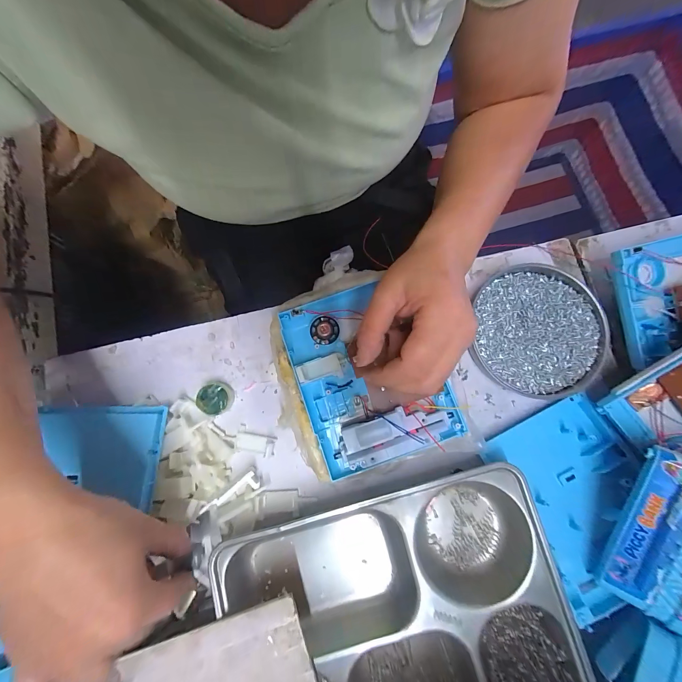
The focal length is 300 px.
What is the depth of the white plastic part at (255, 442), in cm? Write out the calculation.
Edge pixels: (234, 438), (274, 448)
True span ≈ 4.2 cm
Apparent span = √((274 - 234)² + (448 - 438)²) = 41 px
Distance = focal length × true span / apparent span = 300 × 4.2 / 41 = 30.7 cm
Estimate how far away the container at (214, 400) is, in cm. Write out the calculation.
Edge pixels: (195, 398), (234, 398)
True span ≈ 4.0 cm
Apparent span = 234 - 195 = 39 px
Distance = focal length × true span / apparent span = 300 × 4.0 / 39 = 30.8 cm
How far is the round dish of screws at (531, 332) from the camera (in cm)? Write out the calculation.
Edge pixels: (469, 348), (608, 348)
True span ≈ 14.6 cm
Apparent span = 608 - 469 = 139 px
Distance = focal length × true span / apparent span = 300 × 14.6 / 139 = 31.5 cm
